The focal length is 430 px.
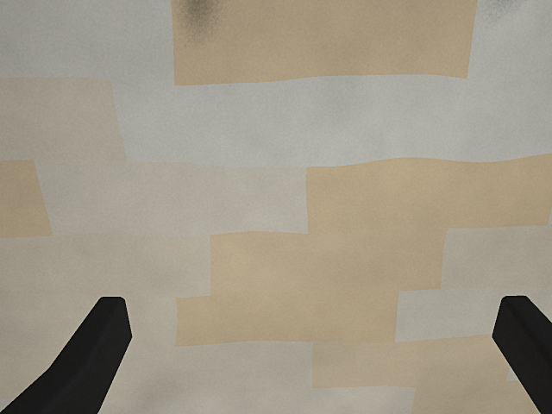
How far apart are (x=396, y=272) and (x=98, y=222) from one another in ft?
0.43

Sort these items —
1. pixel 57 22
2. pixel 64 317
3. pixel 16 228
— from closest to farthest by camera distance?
pixel 57 22 → pixel 16 228 → pixel 64 317

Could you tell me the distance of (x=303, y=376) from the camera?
0.737ft

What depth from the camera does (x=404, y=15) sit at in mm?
153

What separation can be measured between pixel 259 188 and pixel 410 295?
0.09 metres

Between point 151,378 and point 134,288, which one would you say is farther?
point 151,378

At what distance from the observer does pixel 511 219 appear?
0.626 feet

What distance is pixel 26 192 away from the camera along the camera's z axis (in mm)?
174

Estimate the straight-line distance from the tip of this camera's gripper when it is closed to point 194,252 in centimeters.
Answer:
9.1

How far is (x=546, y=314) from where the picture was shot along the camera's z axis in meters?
0.21

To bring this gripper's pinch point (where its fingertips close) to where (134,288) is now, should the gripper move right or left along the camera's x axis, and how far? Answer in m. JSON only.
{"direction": "left", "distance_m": 0.073}

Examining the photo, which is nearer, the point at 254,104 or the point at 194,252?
the point at 254,104

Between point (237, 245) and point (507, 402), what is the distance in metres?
0.18

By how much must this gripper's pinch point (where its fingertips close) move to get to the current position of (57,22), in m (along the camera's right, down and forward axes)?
(-0.084, -0.091, 0.037)

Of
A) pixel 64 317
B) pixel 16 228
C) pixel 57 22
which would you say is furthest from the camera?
pixel 64 317

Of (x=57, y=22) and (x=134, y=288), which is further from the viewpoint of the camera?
(x=134, y=288)

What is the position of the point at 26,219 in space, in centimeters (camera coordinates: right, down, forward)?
(-10.3, 0.5, 17.9)

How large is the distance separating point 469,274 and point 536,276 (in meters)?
0.03

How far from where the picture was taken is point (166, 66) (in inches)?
6.14

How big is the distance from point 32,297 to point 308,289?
12.4 cm

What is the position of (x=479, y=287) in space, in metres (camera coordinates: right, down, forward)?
(0.097, 0.038, 0.206)

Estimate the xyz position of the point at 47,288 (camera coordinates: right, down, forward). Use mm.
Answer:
(-102, 36, 193)

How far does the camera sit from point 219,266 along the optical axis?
193mm

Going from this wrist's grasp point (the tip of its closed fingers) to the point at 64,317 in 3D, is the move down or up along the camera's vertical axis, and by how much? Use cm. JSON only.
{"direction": "down", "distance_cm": 2.3}

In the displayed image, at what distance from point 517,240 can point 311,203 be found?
0.10 m

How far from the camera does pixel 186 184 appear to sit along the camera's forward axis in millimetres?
176

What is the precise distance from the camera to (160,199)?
0.18 m
